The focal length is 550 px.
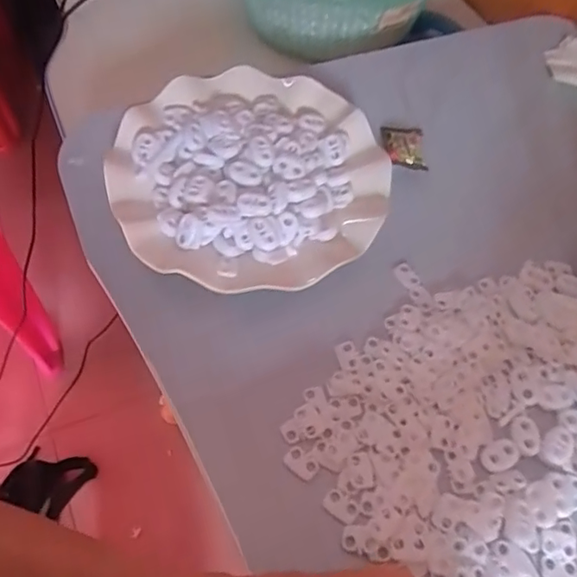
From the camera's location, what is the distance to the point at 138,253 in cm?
33.1

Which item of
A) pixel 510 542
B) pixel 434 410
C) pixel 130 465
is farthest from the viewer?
pixel 130 465

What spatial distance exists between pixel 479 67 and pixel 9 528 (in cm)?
46.9

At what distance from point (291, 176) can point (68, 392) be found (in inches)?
34.59

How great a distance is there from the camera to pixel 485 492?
0.29m

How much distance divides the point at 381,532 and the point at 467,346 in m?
0.12

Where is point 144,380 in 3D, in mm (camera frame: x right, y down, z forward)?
(-279, 179, 1063)

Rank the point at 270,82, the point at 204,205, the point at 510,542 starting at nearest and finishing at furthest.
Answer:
the point at 510,542
the point at 204,205
the point at 270,82

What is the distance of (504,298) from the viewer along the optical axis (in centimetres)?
34.6

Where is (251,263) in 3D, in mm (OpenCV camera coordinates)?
(-22, -15, 333)

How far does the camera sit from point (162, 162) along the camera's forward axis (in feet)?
1.19

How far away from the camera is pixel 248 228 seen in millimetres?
334

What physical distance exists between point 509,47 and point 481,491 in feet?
1.24

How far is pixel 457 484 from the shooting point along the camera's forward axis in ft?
0.95

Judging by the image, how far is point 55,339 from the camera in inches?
43.60

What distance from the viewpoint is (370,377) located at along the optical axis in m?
0.32

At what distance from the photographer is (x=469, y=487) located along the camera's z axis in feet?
0.95

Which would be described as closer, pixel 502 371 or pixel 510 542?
pixel 510 542

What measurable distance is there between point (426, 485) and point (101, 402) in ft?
2.92

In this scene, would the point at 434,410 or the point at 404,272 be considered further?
the point at 404,272

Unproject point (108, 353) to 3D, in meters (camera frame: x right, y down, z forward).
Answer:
(-0.362, 0.131, 1.101)

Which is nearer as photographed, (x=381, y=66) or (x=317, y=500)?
(x=317, y=500)
